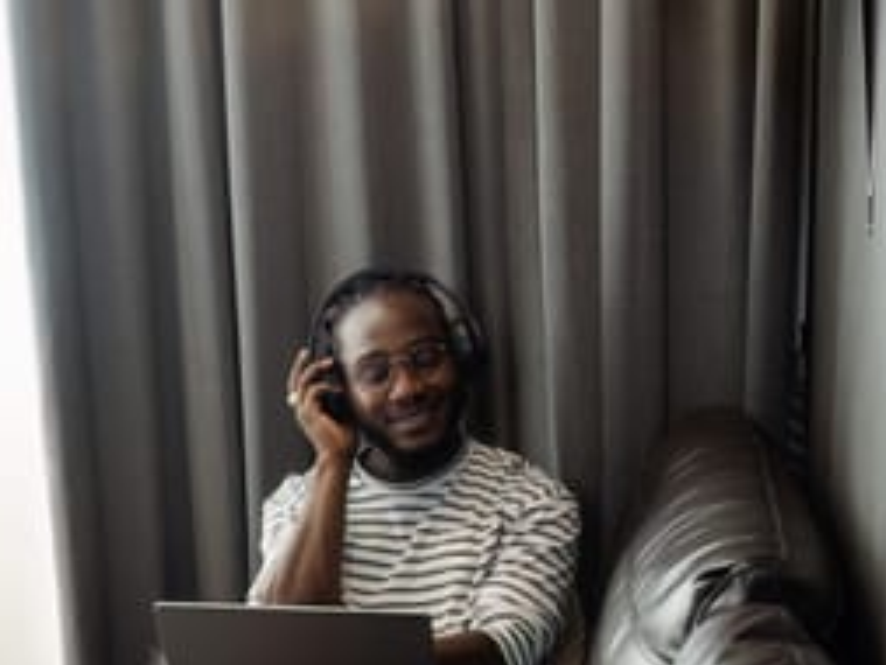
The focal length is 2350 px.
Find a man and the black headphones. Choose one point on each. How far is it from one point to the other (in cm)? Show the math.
Man: pixel (313, 551), depth ≈ 286.1 cm
Black headphones: pixel (407, 285), depth ≈ 297.8 cm
Gap in the image plane ≈ 35.7 cm
Depth gap = 297.8 - 286.1 = 11.7 cm
Total distance = √(gap in the image plane² + depth gap²) = √(35.7² + 11.7²) = 37.6 cm
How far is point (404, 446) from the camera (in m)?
2.962
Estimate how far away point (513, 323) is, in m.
3.162
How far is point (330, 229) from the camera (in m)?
3.141
